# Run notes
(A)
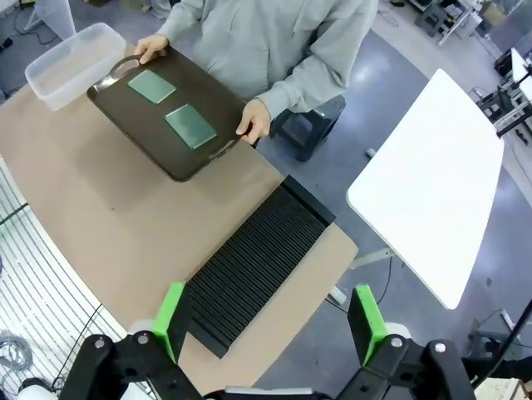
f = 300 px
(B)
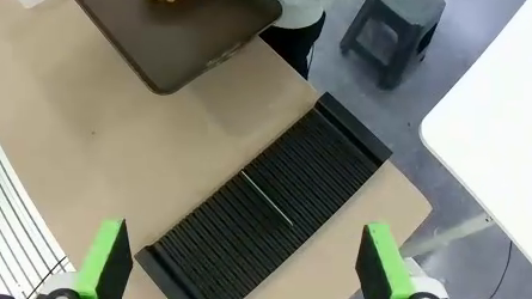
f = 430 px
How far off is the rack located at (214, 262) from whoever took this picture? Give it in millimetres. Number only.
721
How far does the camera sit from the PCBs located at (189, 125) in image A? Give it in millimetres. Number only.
683
